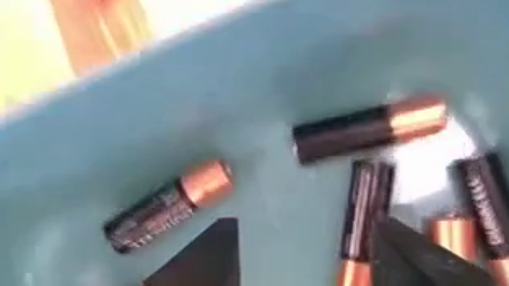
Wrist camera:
### From the camera's view, would pushing the copper-topped battery at (382,125) on its right side make it slide toward the coppery-ended battery at (195,190)?
Yes.

### To slide the copper-topped battery at (382,125) toward the coppery-ended battery at (195,190), which way do I push it, left or right, from the camera's view?
Left.

